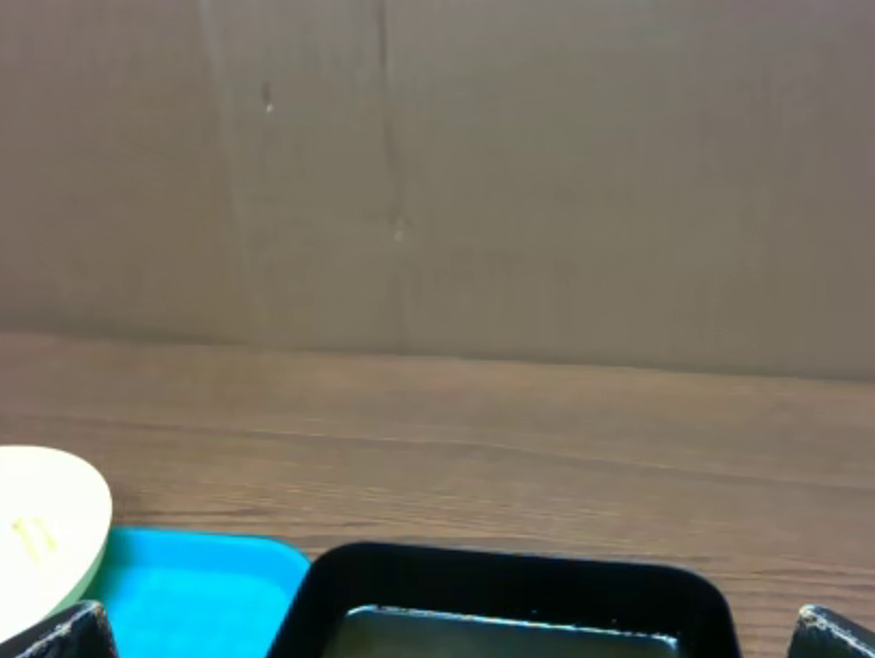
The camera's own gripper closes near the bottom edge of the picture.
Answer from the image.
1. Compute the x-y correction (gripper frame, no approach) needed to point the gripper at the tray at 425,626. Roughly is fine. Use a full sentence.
To center the tray at 425,626 on the tool axis, the gripper moves 0.01 m left and 0.18 m down.
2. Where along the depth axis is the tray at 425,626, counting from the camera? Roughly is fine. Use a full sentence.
The camera is separated from the tray at 425,626 by 0.34 m.
